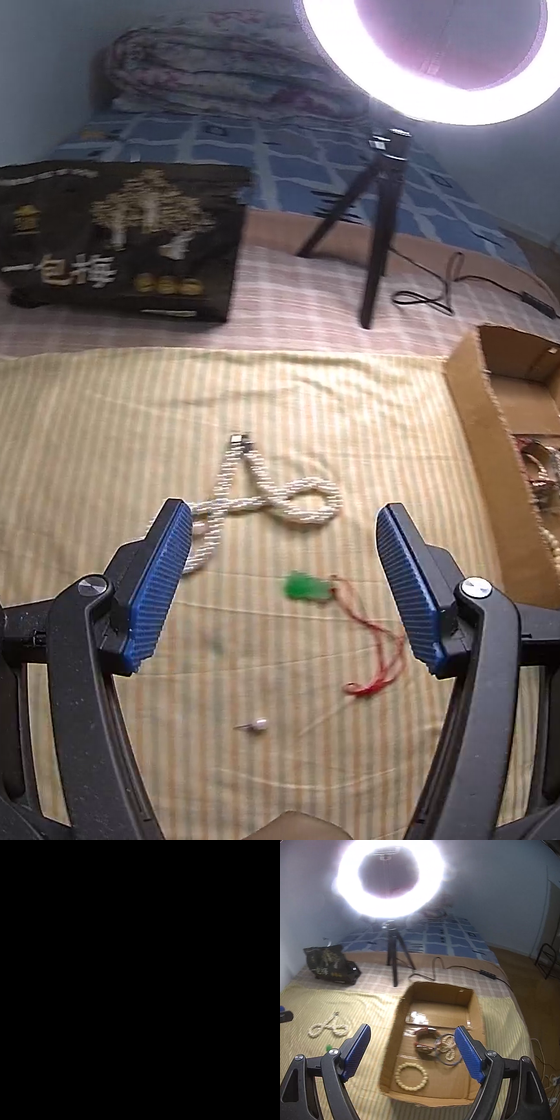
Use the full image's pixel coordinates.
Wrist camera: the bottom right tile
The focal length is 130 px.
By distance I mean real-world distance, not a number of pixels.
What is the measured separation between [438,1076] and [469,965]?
43.7 centimetres

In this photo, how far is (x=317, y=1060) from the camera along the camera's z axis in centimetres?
5.4

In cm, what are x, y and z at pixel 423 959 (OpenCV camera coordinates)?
(1.3, -8.5, 54.3)

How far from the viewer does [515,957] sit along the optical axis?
1411 mm

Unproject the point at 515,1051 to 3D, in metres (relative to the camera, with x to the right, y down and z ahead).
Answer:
(0.245, 0.170, 0.232)

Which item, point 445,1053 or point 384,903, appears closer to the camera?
point 445,1053

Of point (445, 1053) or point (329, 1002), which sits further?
point (329, 1002)

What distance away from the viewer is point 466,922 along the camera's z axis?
4.008 feet

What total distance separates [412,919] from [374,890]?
0.82 m

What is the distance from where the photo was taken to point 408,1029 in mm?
289

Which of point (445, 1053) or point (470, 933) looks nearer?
point (445, 1053)

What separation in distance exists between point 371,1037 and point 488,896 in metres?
1.72

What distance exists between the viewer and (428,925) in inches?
39.03

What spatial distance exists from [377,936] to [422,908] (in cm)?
47.3

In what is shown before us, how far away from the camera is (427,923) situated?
101.9 cm

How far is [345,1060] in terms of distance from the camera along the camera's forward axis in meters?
0.06

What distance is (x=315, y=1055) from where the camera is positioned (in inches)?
8.20
